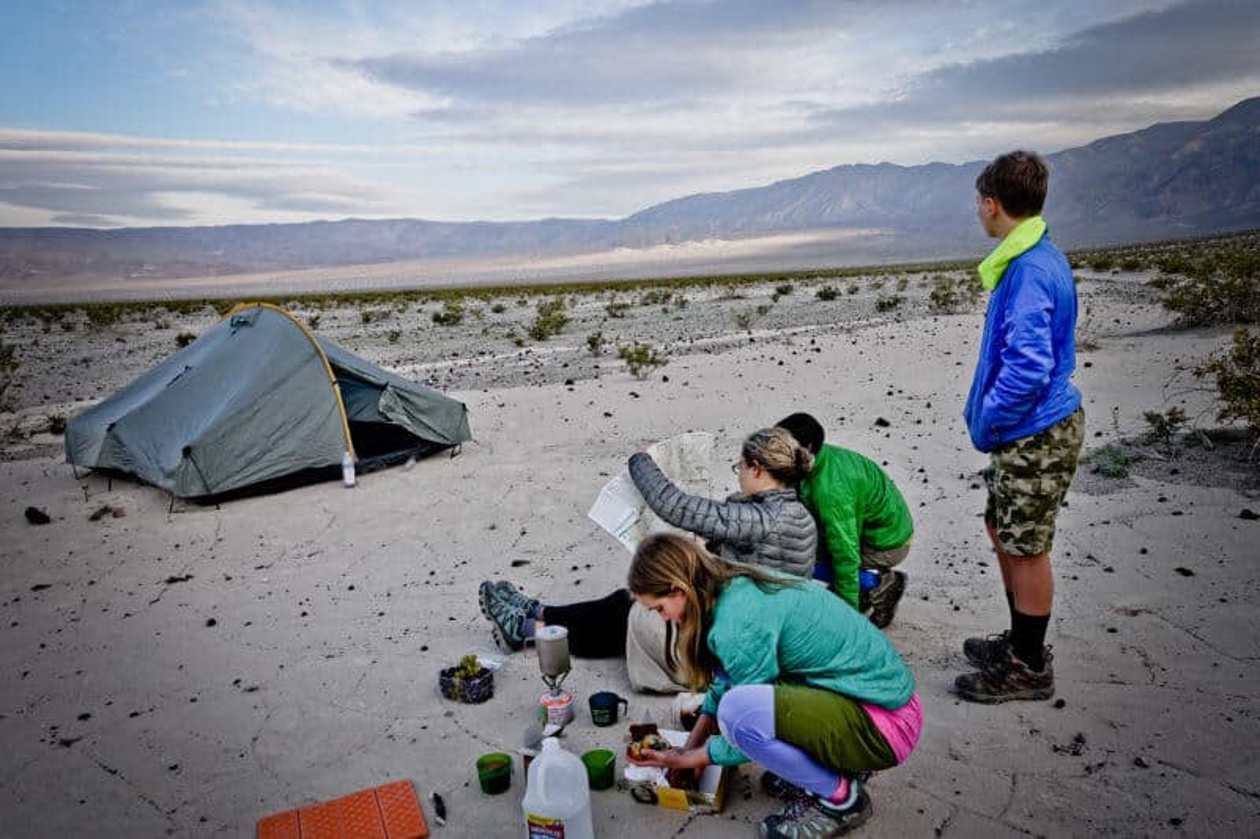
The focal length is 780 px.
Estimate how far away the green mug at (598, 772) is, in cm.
340.0
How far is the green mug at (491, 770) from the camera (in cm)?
341.2
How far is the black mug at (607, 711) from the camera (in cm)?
389.5
